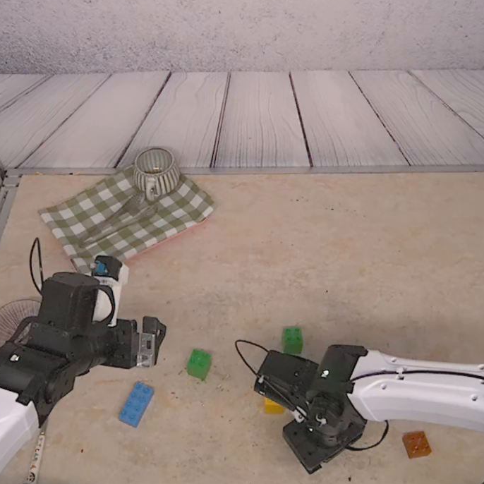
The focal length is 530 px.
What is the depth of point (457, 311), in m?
1.000
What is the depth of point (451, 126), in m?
1.192
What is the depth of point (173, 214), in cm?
114.5
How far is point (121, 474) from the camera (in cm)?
82.0
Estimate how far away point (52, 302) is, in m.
0.604
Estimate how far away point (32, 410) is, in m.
0.527
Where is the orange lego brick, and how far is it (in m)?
(415, 444), 0.827 m
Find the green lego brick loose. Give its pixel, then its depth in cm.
(198, 362), 90.0 cm
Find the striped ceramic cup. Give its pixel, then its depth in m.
(156, 174), 1.131 m
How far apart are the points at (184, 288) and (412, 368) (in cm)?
55.3
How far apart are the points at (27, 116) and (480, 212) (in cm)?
101.4
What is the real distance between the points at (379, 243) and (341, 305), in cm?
17.7
